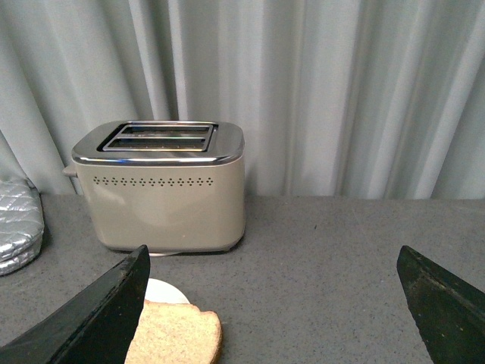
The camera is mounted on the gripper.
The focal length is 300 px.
<question>Which half of the frame is the better place to drop a tool that must not touch the toaster, left or right? Answer in JSON.</question>
<answer>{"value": "right"}</answer>
<question>Which vertical edge of the frame is not the closest one to the toaster, left or right? Answer in JSON.</question>
<answer>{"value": "right"}</answer>
